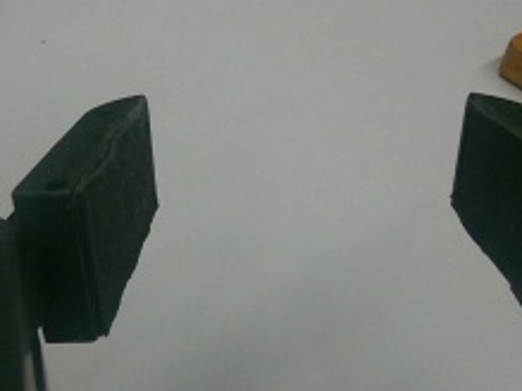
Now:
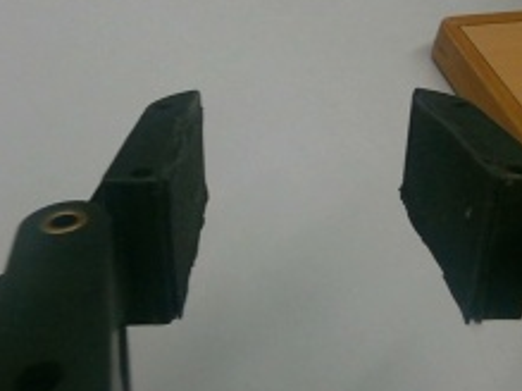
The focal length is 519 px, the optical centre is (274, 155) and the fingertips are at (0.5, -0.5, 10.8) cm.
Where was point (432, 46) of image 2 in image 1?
[501, 62]
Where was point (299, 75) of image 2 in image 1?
[359, 90]
